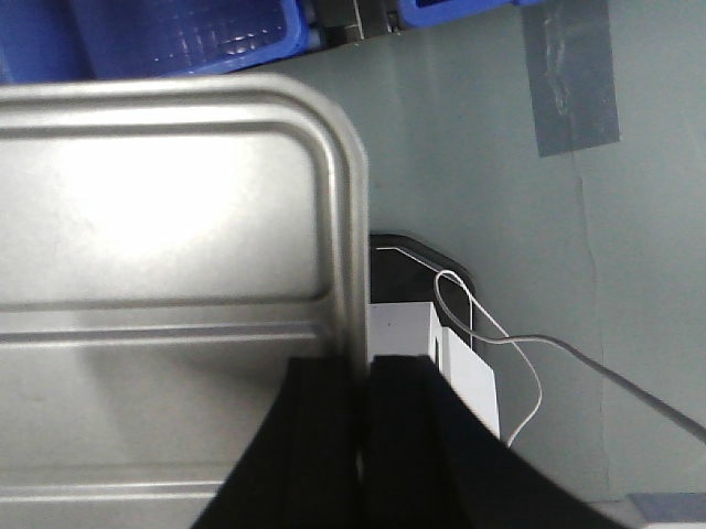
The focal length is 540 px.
Distance, point (271, 237) to point (542, 175) in millimetres?
Answer: 904
how much deeper in the frame is point (622, 290) than point (271, 237)
[millimetres]
Answer: 870
does point (590, 202) exceed 2000 mm in distance from the camera
Answer: no
Estimate the camera's range to point (627, 34). [millimetres]
Answer: 886
Can you tell how far point (542, 175) is from the camera in millimetres?
Answer: 949
Distance of point (221, 152) from the lens in millimetres?
Answer: 119
From this vantage point, how far off is point (616, 470) in millimetres?
Answer: 1413
